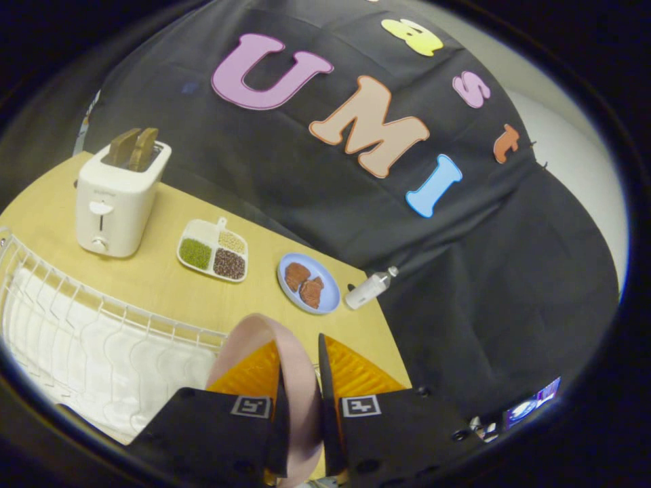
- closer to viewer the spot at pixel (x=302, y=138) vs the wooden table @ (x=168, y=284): wooden table @ (x=168, y=284)
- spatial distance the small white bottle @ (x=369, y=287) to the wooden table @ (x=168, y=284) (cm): 52
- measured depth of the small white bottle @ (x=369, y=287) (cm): 63
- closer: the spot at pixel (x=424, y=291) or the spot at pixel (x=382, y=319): spot at pixel (x=382, y=319)
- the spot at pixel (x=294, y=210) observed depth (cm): 84
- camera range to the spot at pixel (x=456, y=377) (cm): 77
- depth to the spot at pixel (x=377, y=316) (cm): 73
